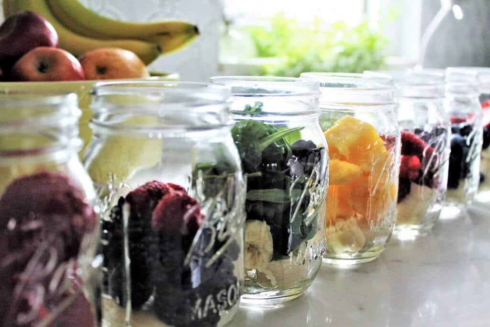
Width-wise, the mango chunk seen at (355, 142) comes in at 3.7 cm.
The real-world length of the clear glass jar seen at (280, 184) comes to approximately 13.0 cm.
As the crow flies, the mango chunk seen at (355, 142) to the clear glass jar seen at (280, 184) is 8.1 cm.
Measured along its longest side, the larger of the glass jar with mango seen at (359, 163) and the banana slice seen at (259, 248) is the glass jar with mango.
